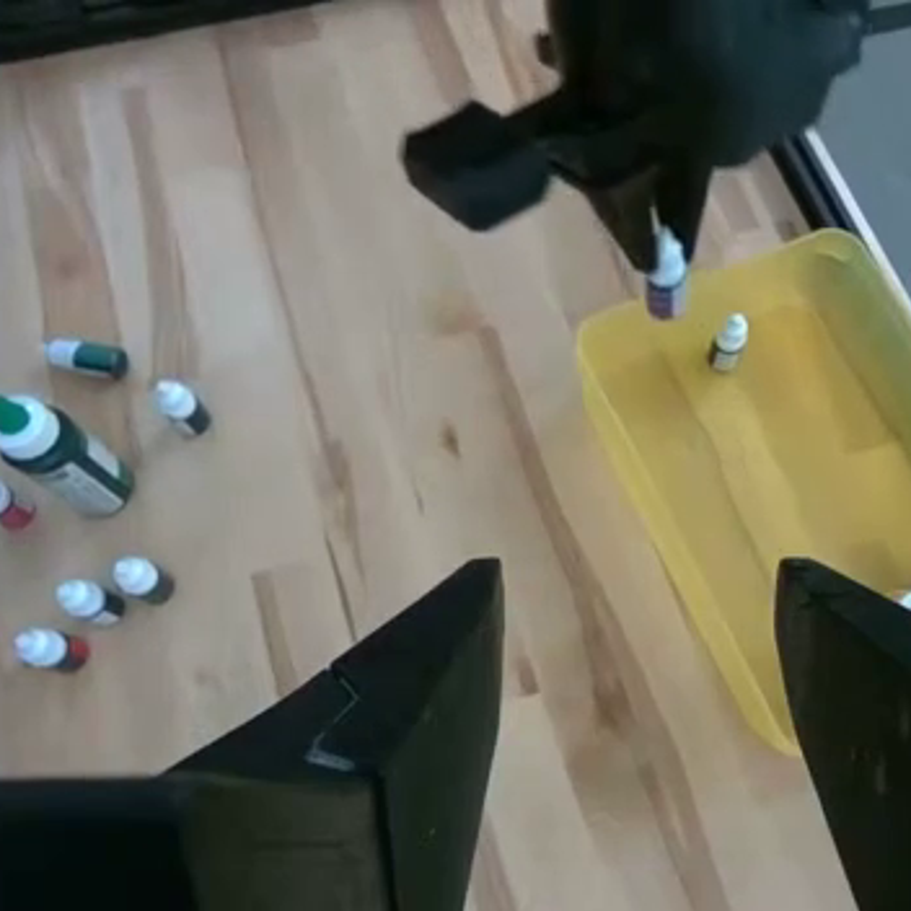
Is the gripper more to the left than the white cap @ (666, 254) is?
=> yes
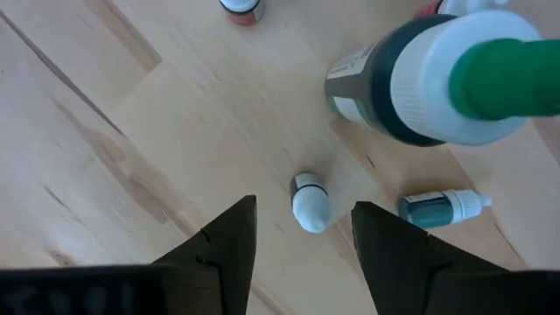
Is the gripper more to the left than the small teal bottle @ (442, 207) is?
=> yes
